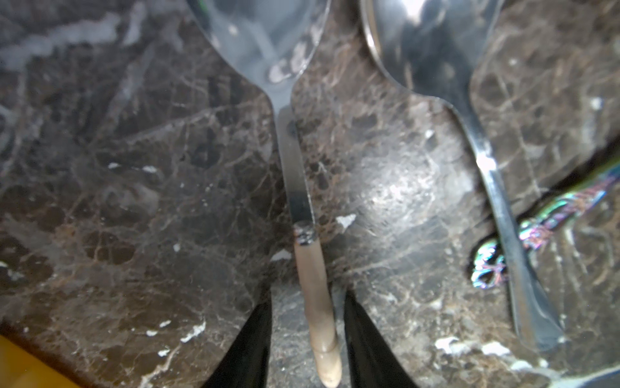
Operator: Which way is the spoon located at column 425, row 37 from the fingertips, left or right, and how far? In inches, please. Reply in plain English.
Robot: Measured sideways from the fingers, the position of the spoon located at column 425, row 37 is 1.3 in to the right.
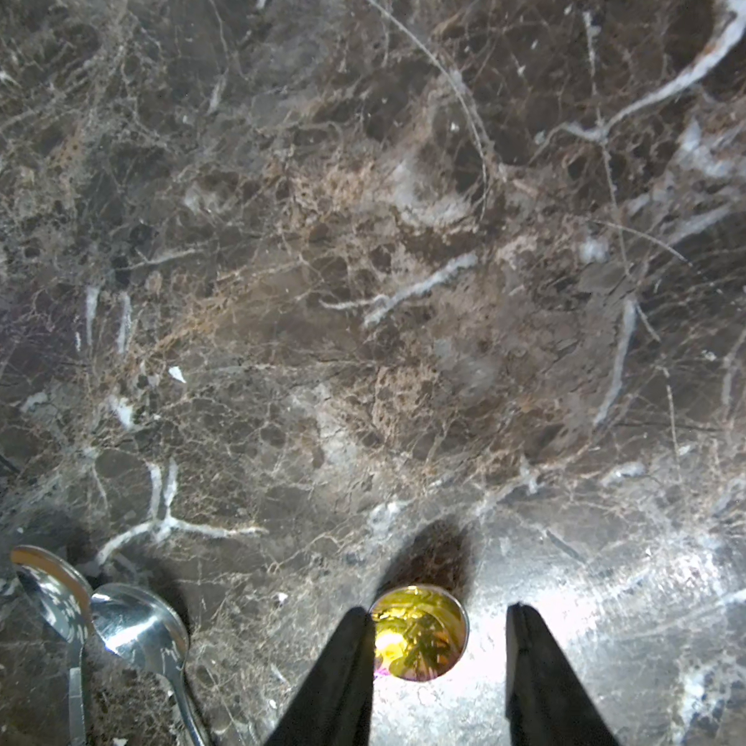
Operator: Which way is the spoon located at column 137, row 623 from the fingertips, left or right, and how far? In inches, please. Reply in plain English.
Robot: Measured sideways from the fingers, the position of the spoon located at column 137, row 623 is 5.1 in to the left.
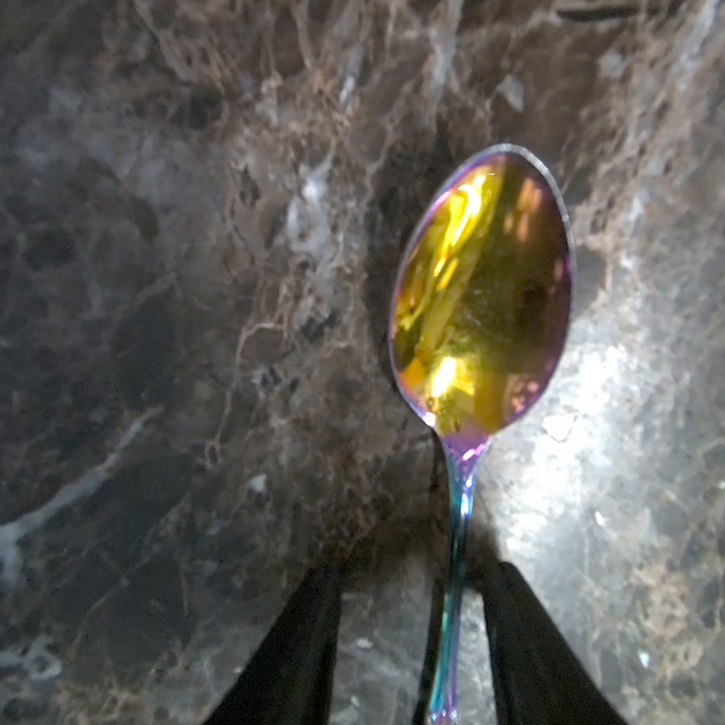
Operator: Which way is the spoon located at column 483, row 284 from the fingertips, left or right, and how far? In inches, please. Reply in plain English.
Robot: Measured sideways from the fingers, the position of the spoon located at column 483, row 284 is 0.6 in to the right.
